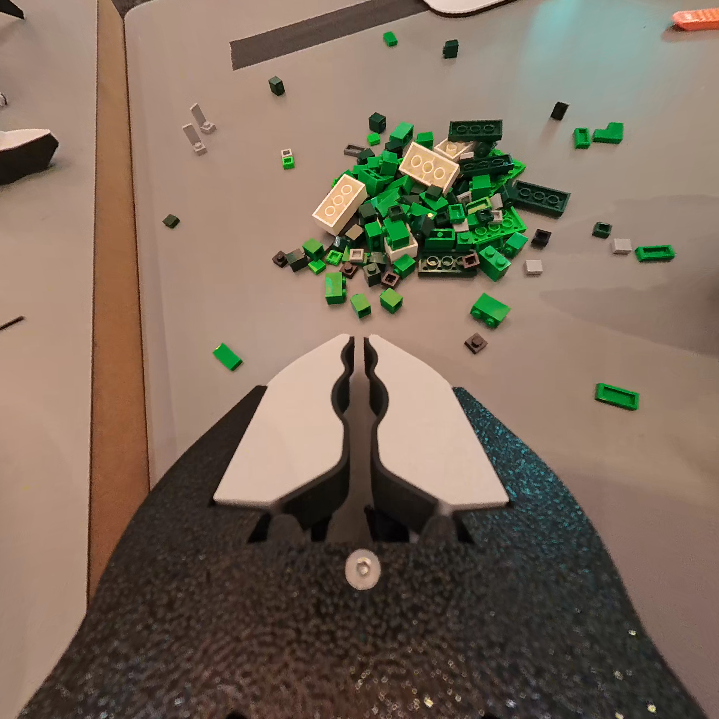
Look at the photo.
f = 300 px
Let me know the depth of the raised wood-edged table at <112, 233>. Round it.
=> That's 18 cm.
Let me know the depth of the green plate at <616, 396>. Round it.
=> That's 14 cm.
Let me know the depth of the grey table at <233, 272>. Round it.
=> That's 19 cm.
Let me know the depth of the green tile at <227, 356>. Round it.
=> That's 16 cm.
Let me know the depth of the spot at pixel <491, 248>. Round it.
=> That's 16 cm.
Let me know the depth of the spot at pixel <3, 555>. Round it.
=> That's 11 cm.
